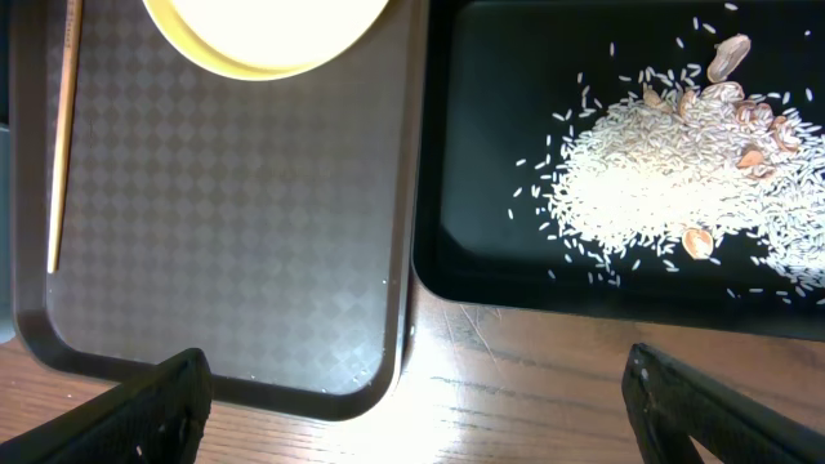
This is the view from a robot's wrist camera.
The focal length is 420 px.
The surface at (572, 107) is 0.0 centimeters above the tabletop.
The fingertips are 17.4 centimeters off the tabletop.
